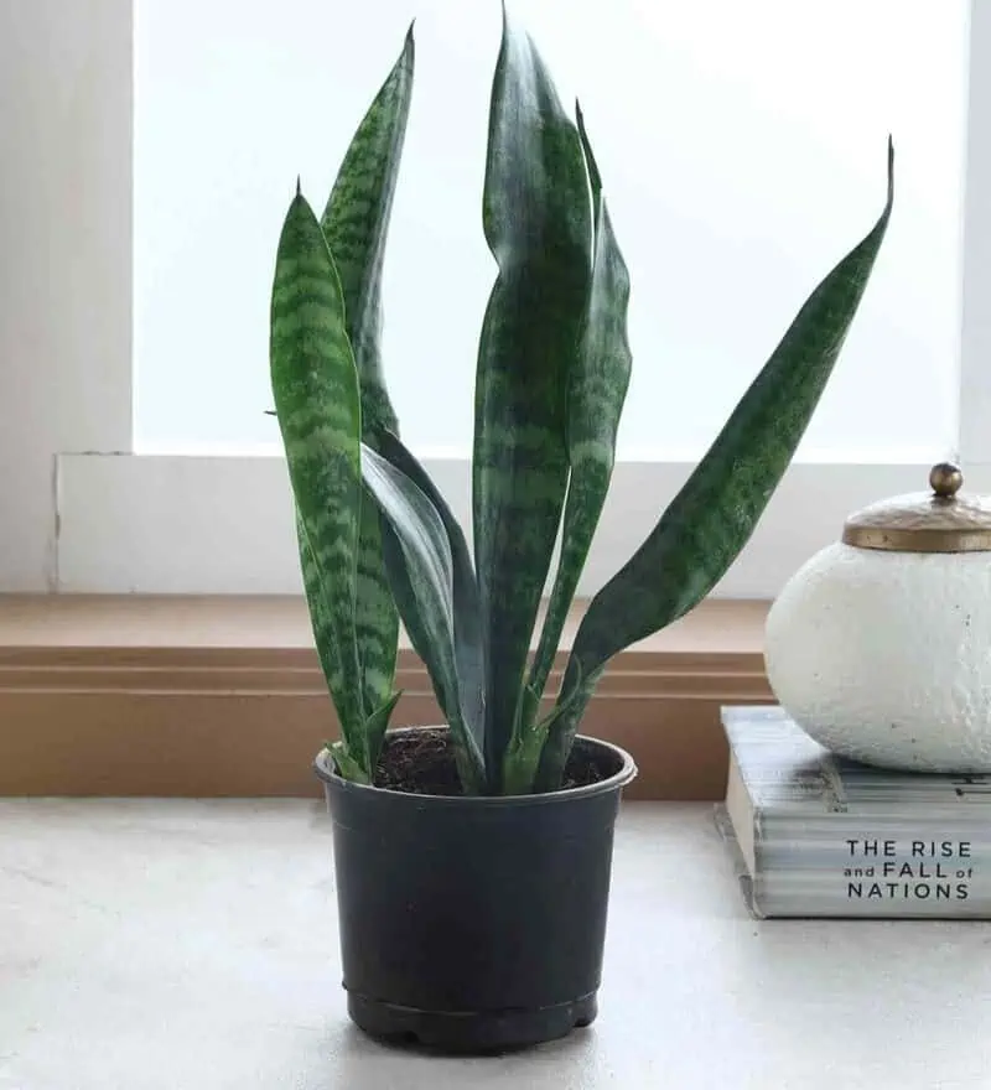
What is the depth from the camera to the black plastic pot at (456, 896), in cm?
126.1
